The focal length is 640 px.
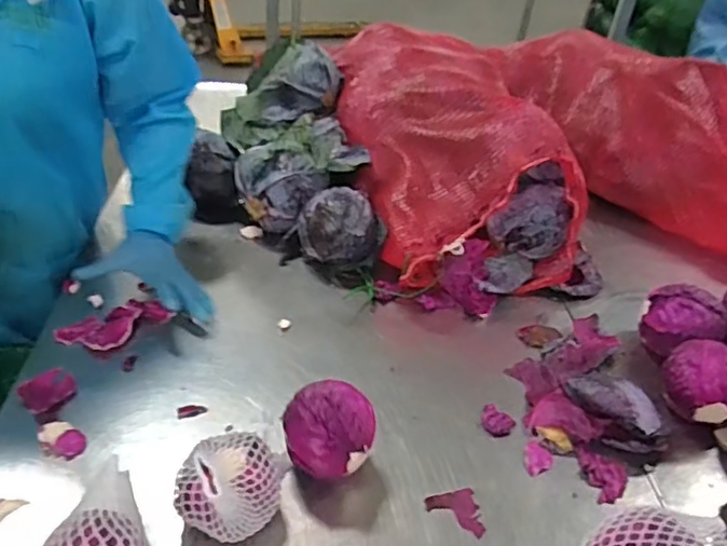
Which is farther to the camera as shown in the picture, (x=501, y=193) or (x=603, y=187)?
(x=603, y=187)

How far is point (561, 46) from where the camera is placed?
145.8cm

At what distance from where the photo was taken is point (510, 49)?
1.488m

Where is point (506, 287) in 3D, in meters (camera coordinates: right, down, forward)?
(0.236, 0.024, 1.052)

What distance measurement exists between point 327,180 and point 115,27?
431mm

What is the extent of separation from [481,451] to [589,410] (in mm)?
163

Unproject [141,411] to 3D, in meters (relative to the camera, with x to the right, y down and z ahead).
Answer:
(-0.275, 0.172, 0.792)

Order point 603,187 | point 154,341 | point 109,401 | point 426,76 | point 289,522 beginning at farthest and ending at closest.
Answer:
point 603,187
point 426,76
point 154,341
point 109,401
point 289,522

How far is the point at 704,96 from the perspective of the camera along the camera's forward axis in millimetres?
1327

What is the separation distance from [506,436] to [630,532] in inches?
8.76

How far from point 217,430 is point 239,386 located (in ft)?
0.247

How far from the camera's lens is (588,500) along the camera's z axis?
2.458 ft

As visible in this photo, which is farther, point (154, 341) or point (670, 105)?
point (670, 105)

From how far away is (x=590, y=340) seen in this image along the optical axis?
37.41 inches

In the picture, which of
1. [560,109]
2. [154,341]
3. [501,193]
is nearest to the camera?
[154,341]

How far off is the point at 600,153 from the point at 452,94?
39.5 centimetres

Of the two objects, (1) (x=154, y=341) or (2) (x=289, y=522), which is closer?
(2) (x=289, y=522)

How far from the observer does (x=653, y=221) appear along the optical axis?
4.217 feet

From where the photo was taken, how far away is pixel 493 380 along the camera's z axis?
0.903m

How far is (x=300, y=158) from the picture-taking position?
110.2cm

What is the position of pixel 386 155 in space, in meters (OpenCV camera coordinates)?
(0.041, -0.205, 1.116)

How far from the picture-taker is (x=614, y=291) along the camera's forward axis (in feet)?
3.644

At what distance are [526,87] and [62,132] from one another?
3.261 feet
